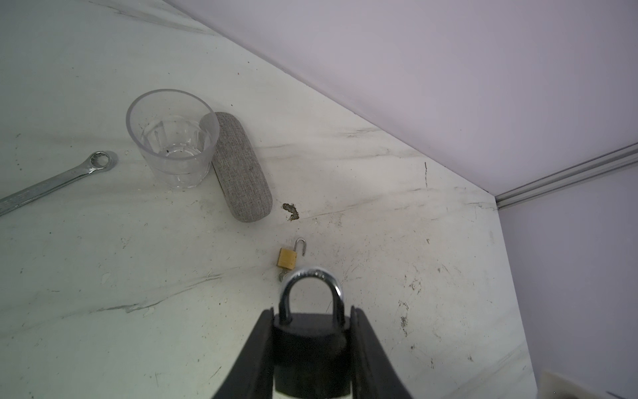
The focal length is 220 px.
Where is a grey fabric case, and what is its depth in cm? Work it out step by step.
Position in the image: (236, 164)
Opposite edges: (216, 112), (257, 220)
Span in pixels = sqrt((257 - 216)**2 + (220 - 112)**2) = 116 px
Physical span ~ 16.0 cm
Distance = focal length * physical span / span in pixels = 220 * 16.0 / 116 = 30.3 cm
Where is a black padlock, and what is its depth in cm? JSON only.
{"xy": [311, 337], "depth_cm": 7.8}
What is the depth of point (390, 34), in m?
0.400
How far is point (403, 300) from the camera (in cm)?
38.6
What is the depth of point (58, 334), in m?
0.208
